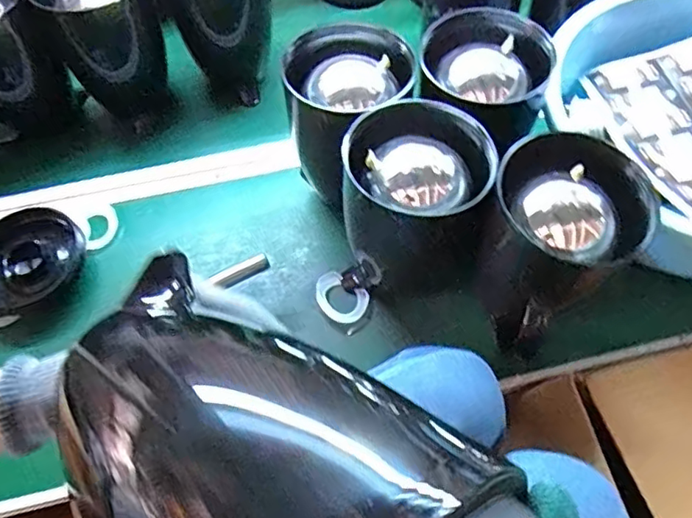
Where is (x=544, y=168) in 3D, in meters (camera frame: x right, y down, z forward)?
(0.170, -0.077, 0.493)

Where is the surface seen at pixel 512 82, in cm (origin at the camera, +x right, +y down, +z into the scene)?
(16.7, -17.7, 57.7)

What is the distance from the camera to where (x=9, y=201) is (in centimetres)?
71.1

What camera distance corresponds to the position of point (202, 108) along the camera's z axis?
84.7 cm

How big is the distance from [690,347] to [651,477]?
0.485ft

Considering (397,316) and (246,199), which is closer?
(397,316)

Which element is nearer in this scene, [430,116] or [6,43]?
[430,116]

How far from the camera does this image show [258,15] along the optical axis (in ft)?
2.457

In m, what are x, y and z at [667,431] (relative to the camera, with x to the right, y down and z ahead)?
(0.300, 0.161, 0.537)

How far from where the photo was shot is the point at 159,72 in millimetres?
776

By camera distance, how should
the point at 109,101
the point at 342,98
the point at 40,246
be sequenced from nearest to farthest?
the point at 342,98 → the point at 40,246 → the point at 109,101

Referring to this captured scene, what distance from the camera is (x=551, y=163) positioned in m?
0.494

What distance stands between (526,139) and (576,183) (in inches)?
2.28

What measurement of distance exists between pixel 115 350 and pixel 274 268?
382 mm

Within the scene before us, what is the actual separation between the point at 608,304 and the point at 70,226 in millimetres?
610

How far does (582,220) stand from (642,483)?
24.3cm

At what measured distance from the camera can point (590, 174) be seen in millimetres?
499

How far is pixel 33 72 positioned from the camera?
2.351 feet

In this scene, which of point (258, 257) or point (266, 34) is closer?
point (258, 257)

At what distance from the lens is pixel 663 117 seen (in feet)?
2.107

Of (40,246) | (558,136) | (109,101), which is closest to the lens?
(558,136)

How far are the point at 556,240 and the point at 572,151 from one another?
0.077 meters

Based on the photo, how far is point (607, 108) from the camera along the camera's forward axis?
2.184 feet
